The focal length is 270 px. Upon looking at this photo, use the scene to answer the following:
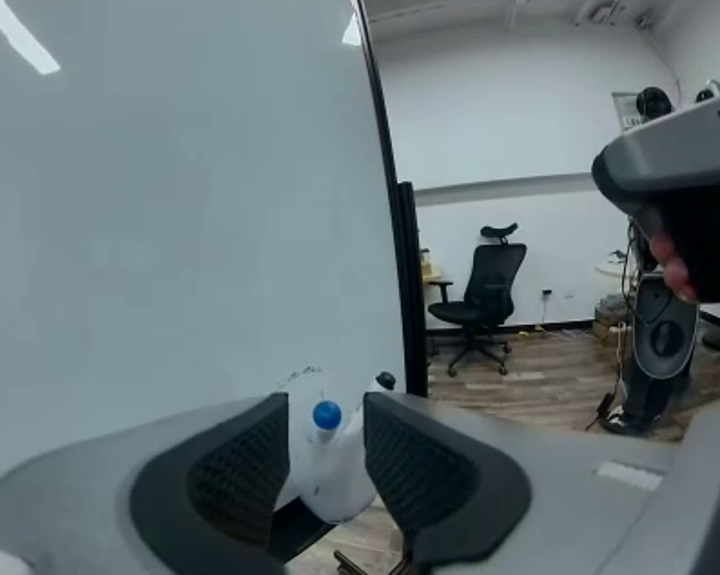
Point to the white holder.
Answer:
(330, 477)

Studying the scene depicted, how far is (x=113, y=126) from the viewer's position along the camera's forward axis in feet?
0.382

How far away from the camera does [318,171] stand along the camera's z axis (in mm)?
250

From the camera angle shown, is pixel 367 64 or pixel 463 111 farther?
pixel 463 111

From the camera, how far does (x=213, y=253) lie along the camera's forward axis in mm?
180

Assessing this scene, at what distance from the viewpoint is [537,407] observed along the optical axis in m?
1.605

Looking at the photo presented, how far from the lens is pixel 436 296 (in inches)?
102.44

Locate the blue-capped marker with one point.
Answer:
(327, 419)

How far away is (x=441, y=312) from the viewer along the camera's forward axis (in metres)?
2.253

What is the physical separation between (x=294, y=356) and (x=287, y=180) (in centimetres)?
15.9

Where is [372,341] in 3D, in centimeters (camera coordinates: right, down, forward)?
(1.5, 6.4, 32.4)

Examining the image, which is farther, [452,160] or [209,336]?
[452,160]

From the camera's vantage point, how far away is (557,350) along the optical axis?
2.208 metres

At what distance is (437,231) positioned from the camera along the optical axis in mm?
2564

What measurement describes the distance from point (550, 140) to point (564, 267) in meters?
1.184

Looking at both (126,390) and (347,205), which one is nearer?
(126,390)

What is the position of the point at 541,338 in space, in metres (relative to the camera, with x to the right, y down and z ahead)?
(1.766, 0.514, 2.468)

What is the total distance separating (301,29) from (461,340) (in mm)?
2701

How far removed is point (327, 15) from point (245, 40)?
0.481ft
